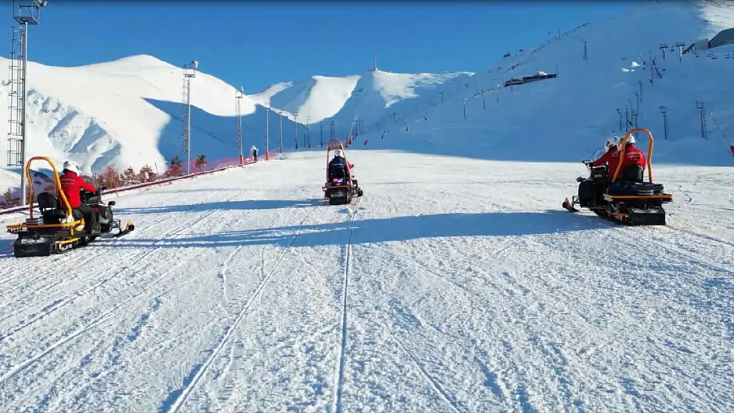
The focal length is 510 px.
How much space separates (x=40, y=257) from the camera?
26.8ft

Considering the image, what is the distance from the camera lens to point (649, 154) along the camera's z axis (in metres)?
10.7

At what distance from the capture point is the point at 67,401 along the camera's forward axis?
11.7 feet

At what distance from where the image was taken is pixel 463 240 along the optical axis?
344 inches

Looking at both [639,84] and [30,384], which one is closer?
[30,384]

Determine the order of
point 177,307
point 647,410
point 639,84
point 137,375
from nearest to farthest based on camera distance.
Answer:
point 647,410 → point 137,375 → point 177,307 → point 639,84

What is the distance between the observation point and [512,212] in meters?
11.8

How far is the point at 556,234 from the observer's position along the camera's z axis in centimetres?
902

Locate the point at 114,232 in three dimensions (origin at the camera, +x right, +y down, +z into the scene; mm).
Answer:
(-5273, 538, 10578)

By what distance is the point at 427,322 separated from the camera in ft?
16.0

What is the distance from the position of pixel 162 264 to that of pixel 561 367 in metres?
5.85

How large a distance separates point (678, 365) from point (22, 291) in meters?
7.00

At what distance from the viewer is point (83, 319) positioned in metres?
5.17

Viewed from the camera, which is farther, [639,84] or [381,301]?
[639,84]

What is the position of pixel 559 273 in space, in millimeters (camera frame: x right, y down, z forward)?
(2418, 849, 6387)

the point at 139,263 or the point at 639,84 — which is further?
the point at 639,84

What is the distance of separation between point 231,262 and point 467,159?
114 feet

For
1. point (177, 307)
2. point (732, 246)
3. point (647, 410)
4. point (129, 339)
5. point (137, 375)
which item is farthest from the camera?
point (732, 246)

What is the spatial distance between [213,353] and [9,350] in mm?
1854

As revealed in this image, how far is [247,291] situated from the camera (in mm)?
6012

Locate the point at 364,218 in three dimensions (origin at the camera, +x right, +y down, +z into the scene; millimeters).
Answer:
(-53, 273, 11633)

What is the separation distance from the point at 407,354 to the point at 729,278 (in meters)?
4.21

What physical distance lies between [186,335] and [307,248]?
397 cm
